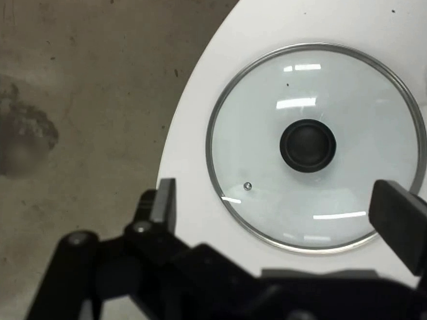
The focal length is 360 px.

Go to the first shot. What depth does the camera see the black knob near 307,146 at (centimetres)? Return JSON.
{"estimate_cm": 38.3}
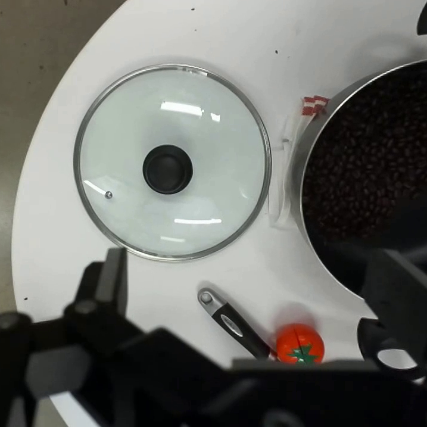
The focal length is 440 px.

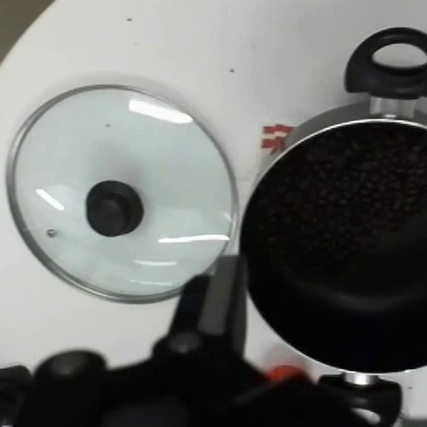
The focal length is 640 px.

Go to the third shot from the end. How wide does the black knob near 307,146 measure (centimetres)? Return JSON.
{"estimate_cm": 5.9}
